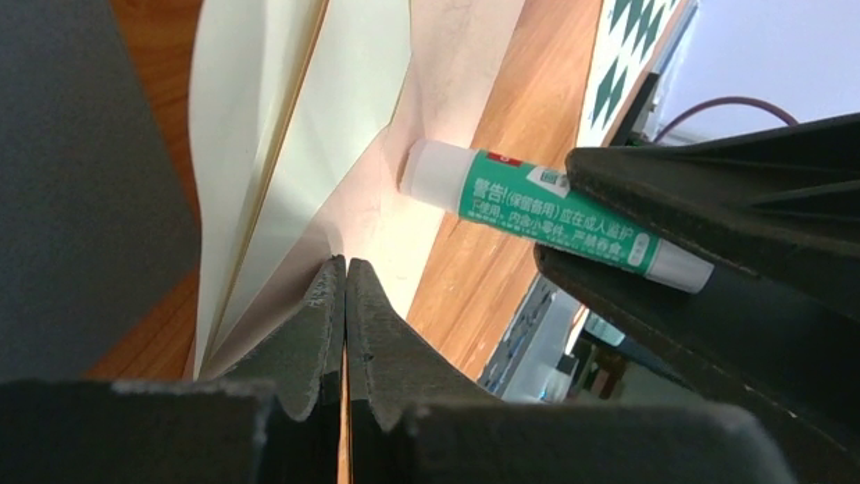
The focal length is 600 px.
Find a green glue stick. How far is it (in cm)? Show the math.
Pixel: (505, 192)
Edges: (549, 245), (569, 185)
Span in the image = √((569 − 549)² + (245 − 185)²) = 63 px
Physical span ≈ 1.5 cm
Distance = focal length × physical span ÷ span in the image = 600 × 1.5 ÷ 63 = 14.3 cm
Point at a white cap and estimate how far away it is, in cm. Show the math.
Pixel: (439, 160)
Edges: (427, 202), (445, 143)
Span in the image = √((445 − 427)² + (202 − 143)²) = 62 px
Physical span ≈ 1.6 cm
Distance = focal length × physical span ÷ span in the image = 600 × 1.6 ÷ 62 = 15.5 cm
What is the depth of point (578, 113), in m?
0.341
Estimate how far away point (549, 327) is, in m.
0.587
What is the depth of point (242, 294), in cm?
12.0
